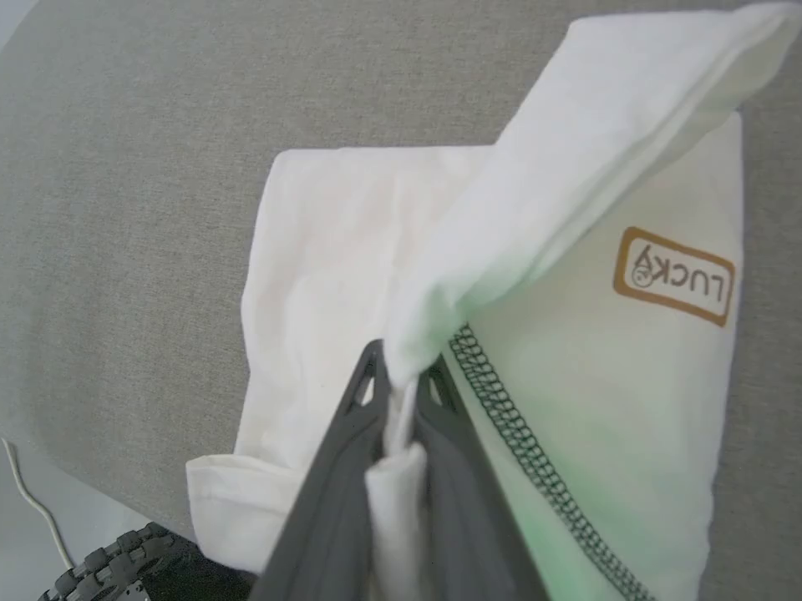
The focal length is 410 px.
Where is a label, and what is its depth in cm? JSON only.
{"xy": [677, 276], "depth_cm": 13.0}
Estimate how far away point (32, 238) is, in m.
0.29
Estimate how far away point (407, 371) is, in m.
0.08
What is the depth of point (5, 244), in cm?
29.9
